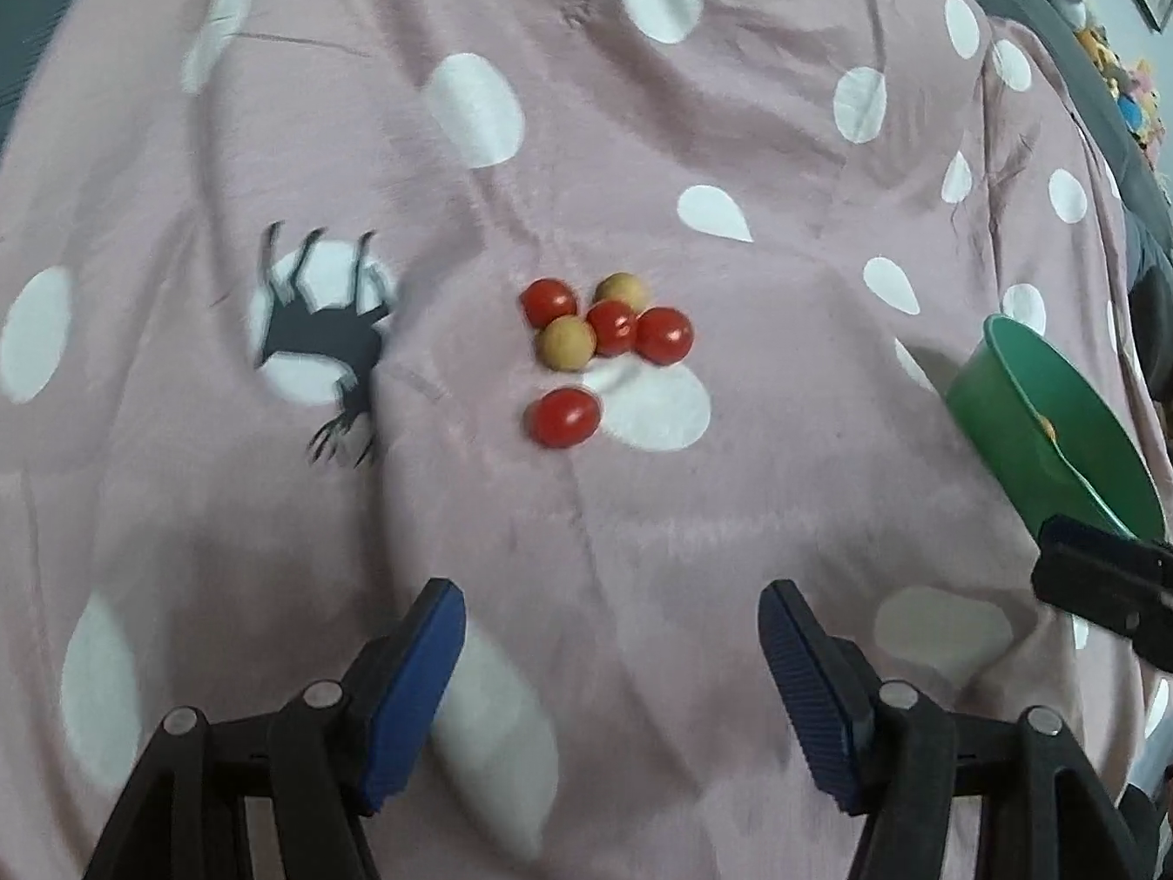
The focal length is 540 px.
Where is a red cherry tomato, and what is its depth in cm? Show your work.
Pixel: (664, 332)
Endpoints: (664, 307), (664, 365)
Span in pixels = 365 - 307 = 58 px
Real span ≈ 3.1 cm
Depth = focal length · real span / span in pixels = 540 · 3.1 / 58 = 28.9 cm
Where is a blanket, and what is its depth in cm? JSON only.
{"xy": [205, 438], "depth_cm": 16.1}
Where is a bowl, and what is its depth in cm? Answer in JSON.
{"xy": [1032, 415], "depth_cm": 21.7}
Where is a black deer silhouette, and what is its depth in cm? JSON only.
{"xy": [345, 332], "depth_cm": 20.2}
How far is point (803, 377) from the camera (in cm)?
30.0
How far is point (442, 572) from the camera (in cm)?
14.6
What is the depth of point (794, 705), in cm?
9.0
